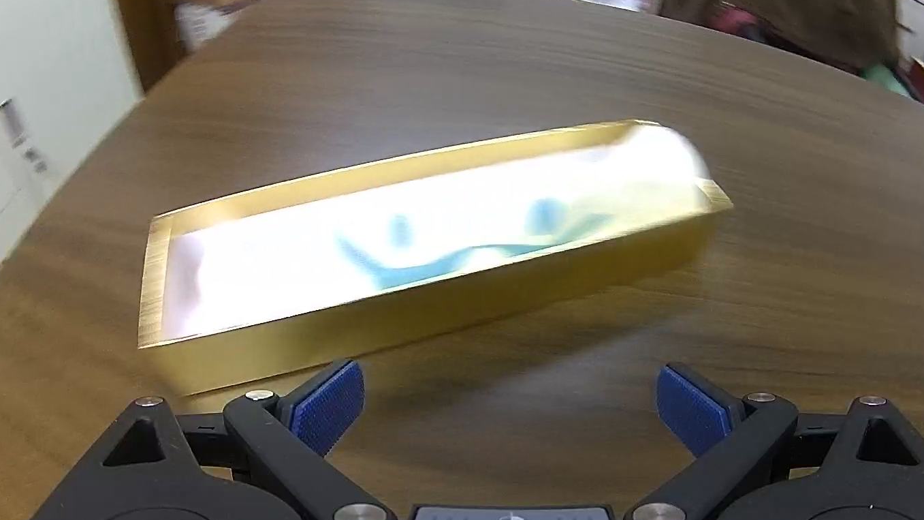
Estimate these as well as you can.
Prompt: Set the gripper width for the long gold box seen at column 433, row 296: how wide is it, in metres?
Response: Best guess: 0.096 metres.

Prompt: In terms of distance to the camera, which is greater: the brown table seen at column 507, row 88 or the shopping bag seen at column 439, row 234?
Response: The more distant is the brown table.

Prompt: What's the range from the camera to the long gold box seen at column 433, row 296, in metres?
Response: I'd say 0.233 metres.

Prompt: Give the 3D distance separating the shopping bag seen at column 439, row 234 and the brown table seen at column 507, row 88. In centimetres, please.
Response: Straight line: 23.2 centimetres.

